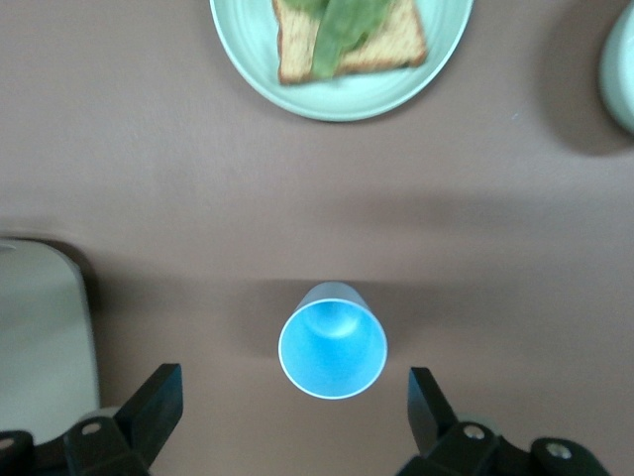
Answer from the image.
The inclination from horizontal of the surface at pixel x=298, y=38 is 13 deg.
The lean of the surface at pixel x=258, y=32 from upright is 80 deg.
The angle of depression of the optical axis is 80 deg.
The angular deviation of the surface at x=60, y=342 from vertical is 0 deg.
